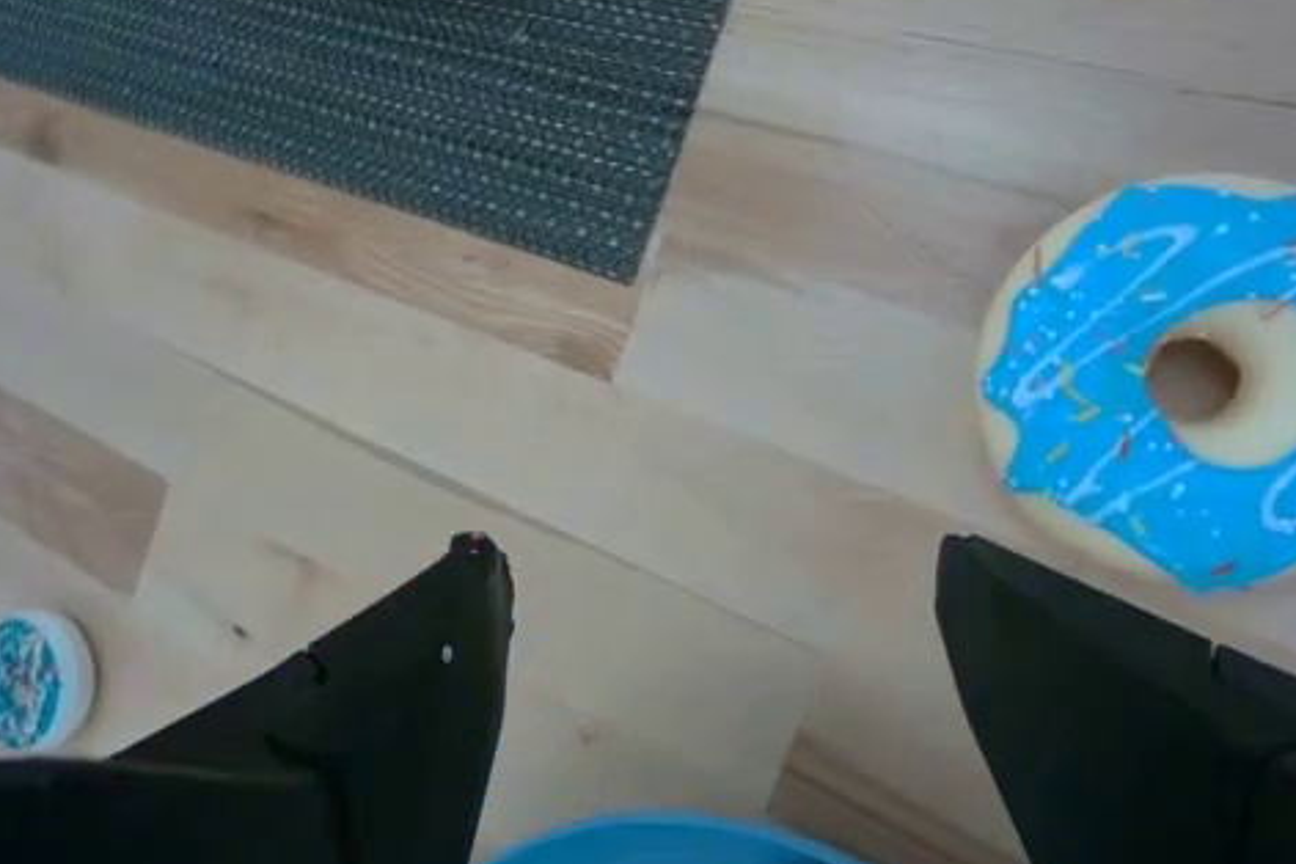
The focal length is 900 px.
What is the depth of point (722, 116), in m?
0.240
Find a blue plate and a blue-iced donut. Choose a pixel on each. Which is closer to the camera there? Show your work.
Blue plate: at (683, 859), depth: about 21.9 cm
Blue-iced donut: at (1223, 260), depth: about 17.0 cm
Compare the depths: 17.0 < 21.9
Closer: blue-iced donut
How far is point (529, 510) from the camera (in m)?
0.256
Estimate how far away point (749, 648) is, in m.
0.230
